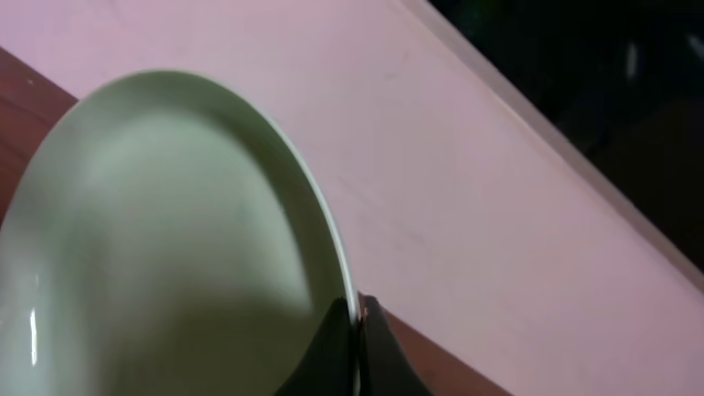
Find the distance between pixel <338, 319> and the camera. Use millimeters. Approximately 78 mm.
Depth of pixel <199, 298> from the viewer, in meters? Approximately 0.119 m.
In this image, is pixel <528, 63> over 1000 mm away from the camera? No.
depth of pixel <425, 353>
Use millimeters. Approximately 608 mm.
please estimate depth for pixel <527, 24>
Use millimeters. Approximately 491 mm.
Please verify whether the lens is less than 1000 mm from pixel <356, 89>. Yes.
